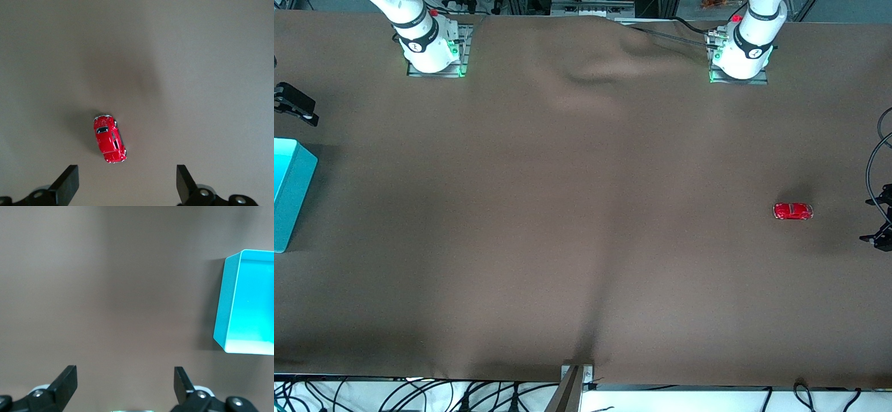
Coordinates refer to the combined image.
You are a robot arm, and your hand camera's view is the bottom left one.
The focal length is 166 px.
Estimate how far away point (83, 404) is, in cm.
67.6
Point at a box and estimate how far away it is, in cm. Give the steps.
Pixel: (222, 304)
Endpoints: (243, 250), (243, 353)
Span in pixels = 353 − 250 = 103 px
Real span ≈ 33.2 cm
Depth = focal length × real span ÷ span in pixels = 166 × 33.2 ÷ 103 = 53.5 cm
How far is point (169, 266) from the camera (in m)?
0.576
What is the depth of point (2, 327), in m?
0.605
